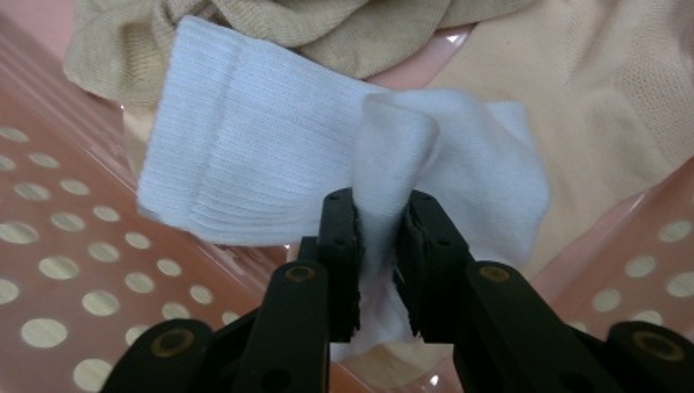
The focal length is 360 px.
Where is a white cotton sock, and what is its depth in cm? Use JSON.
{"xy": [249, 159], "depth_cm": 10.7}
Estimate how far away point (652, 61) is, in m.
0.117
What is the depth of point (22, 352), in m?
0.075
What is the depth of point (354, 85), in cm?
11.6
